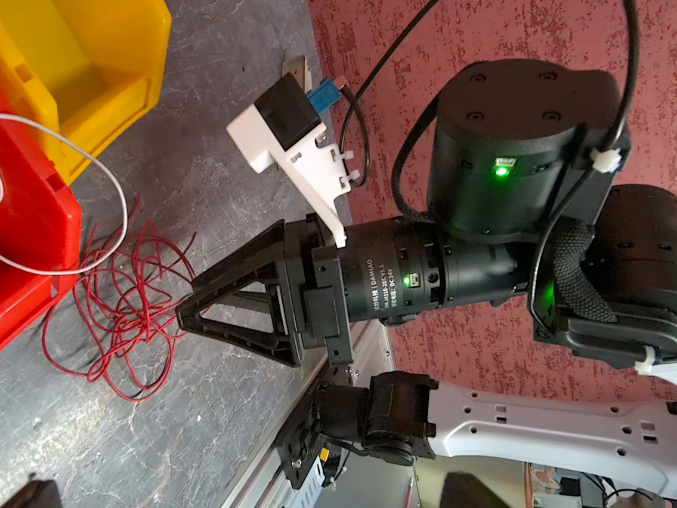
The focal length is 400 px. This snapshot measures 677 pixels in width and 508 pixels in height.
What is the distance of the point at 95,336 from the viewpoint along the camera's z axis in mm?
254

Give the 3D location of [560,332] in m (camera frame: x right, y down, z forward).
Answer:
(0.108, 0.038, 0.233)

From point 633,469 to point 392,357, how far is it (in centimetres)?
47.1

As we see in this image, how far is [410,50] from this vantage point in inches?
26.11

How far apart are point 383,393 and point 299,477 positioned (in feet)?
0.45

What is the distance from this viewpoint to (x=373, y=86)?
2.283ft

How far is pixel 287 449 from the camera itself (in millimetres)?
452

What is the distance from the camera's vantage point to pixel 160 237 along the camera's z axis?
31.8 centimetres

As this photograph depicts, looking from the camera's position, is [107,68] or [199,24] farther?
[199,24]

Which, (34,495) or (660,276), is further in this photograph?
(660,276)

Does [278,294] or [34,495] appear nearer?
[34,495]

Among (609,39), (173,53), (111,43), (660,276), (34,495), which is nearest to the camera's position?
(34,495)

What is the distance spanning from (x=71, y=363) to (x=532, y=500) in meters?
0.90

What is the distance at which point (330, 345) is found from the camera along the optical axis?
0.22 m

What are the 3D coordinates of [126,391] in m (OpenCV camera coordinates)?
(-0.159, 0.098, 0.275)

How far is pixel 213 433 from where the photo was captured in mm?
358

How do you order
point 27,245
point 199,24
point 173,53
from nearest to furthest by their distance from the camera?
point 27,245 → point 173,53 → point 199,24

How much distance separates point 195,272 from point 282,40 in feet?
1.15

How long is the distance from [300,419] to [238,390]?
117 mm

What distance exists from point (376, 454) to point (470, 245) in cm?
32.5

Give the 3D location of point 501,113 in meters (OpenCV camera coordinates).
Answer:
(0.067, -0.057, 0.196)

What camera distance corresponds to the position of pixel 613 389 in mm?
737

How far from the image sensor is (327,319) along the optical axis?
0.22 meters
